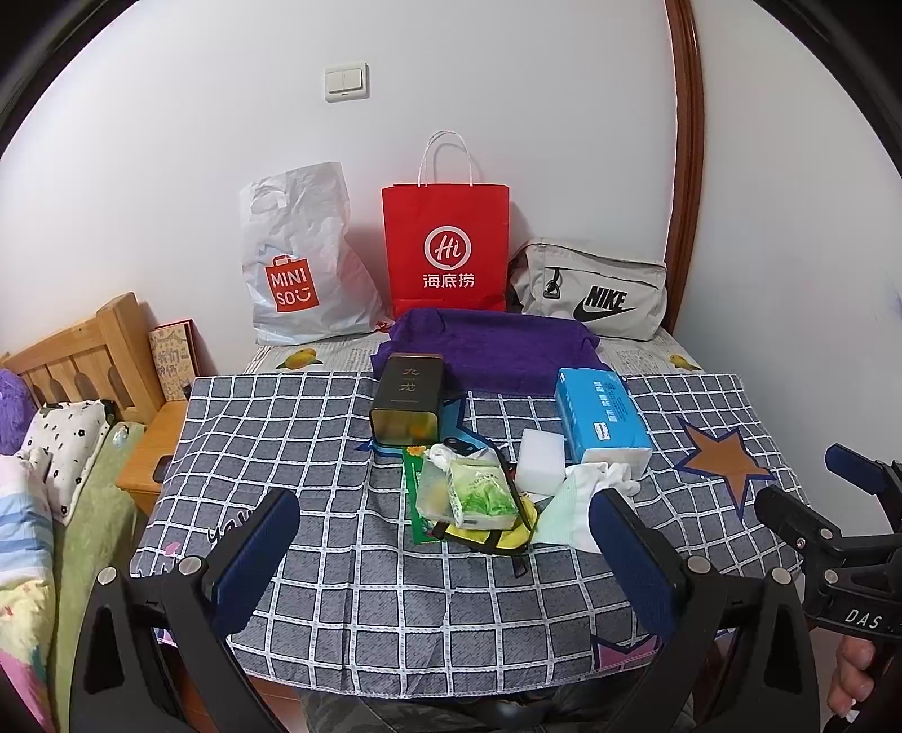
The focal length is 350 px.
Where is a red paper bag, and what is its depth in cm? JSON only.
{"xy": [446, 248], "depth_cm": 59.8}
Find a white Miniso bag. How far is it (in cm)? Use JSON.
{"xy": [293, 265], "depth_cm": 50.5}
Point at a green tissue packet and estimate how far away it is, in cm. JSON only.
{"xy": [480, 494], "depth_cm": 30.4}
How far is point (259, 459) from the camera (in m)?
0.39
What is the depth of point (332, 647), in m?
0.22
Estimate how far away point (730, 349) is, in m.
0.60
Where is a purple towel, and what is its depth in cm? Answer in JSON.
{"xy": [496, 344], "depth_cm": 61.3}
